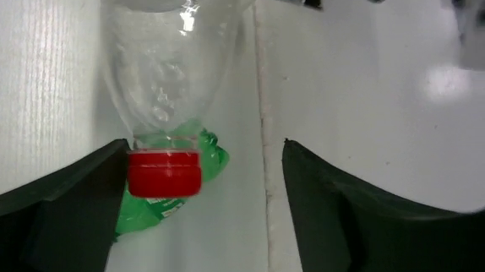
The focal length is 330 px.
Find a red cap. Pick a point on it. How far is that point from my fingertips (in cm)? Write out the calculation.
Where the fingertips would meet: at (202, 148), depth ≈ 14.9 cm
Red cap: at (159, 174), depth ≈ 13.4 cm
Forward = object depth - fingertip depth = 13.4 - 14.9 = -1.5 cm
Right of the fingertips ≈ -1.7 cm
Down from the fingertips ≈ 0.9 cm
Distance = √(forward² + right² + down²) = √((-1.5)² + (-1.7)² + 0.9²) = 2.4 cm
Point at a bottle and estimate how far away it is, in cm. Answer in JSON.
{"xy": [172, 6], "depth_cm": 14.0}
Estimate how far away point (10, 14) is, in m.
0.343
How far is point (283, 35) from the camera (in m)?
0.490
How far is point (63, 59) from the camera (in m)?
0.357
